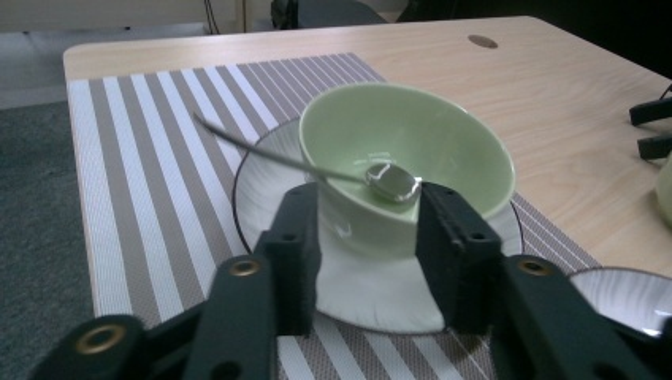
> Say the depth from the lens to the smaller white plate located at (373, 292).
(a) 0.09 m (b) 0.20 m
b
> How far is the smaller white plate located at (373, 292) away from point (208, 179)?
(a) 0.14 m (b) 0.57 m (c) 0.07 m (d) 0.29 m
a
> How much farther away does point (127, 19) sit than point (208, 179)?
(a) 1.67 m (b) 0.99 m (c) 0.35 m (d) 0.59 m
b
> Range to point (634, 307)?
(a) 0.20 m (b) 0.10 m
a
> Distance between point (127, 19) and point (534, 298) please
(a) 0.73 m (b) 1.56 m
b
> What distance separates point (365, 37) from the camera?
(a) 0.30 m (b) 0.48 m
b
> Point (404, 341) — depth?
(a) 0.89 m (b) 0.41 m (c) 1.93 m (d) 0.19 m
d
